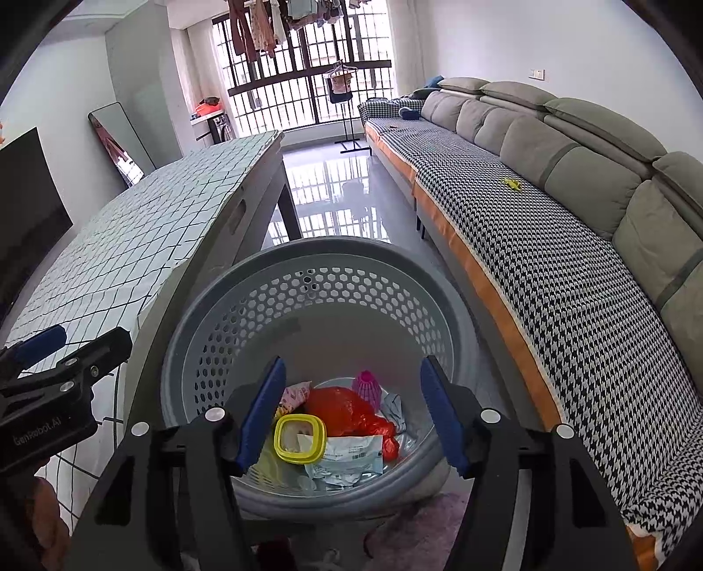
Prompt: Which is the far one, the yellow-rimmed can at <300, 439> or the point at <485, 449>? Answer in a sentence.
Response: It's the yellow-rimmed can at <300, 439>.

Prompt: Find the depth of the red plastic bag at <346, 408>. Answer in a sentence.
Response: I'd say 344 millimetres.

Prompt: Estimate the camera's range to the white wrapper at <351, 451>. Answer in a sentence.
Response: The white wrapper at <351, 451> sits about 308 millimetres away.

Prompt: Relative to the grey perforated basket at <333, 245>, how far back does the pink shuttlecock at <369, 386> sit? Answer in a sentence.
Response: It's 102 millimetres deeper.

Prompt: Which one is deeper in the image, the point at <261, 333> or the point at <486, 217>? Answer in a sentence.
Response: It's the point at <486, 217>.

